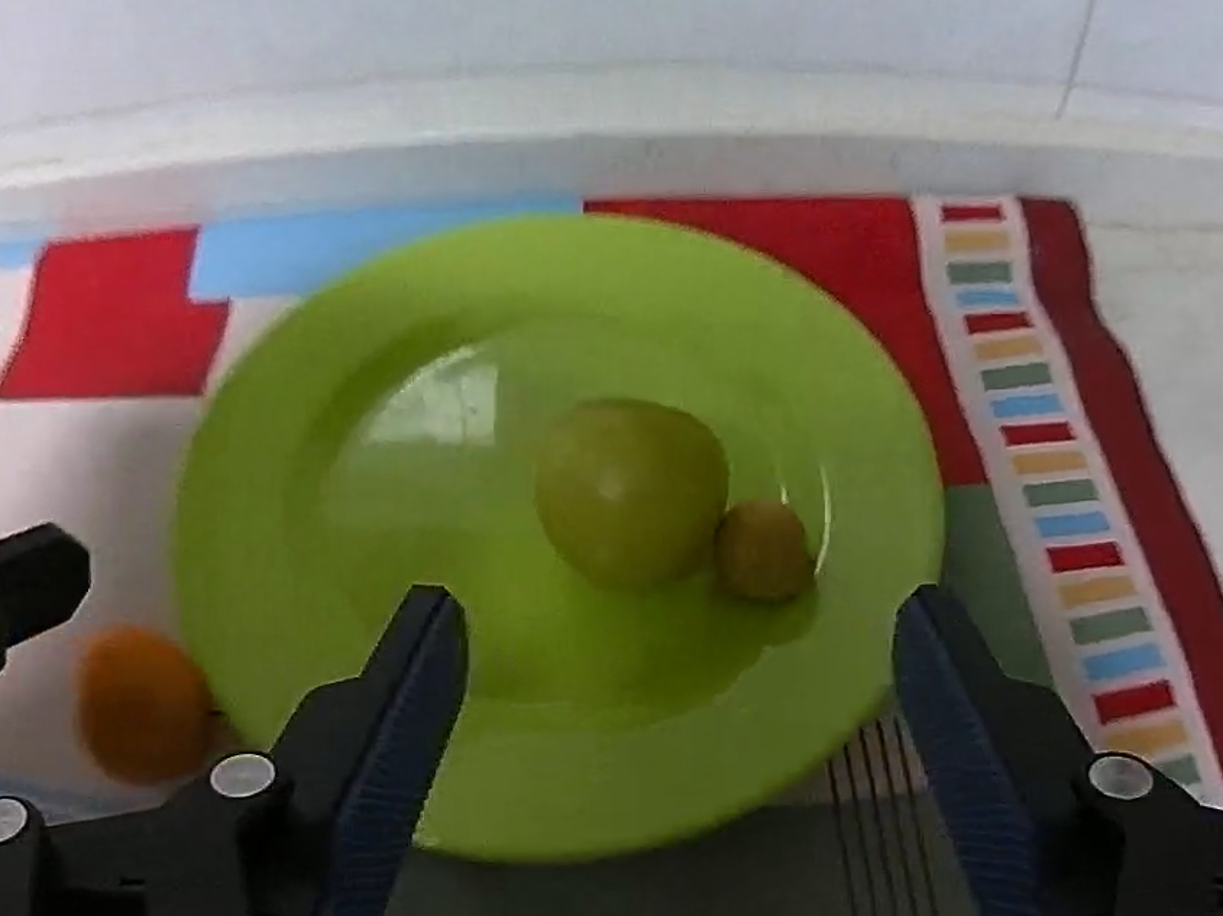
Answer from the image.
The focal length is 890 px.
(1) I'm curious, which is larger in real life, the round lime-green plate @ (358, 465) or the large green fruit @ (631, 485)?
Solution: round lime-green plate
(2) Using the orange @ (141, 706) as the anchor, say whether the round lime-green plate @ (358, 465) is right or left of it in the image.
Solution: right
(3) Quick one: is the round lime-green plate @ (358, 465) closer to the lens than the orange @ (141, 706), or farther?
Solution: farther
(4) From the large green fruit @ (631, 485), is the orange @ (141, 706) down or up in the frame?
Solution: down
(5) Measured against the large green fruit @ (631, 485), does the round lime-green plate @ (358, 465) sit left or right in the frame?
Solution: left
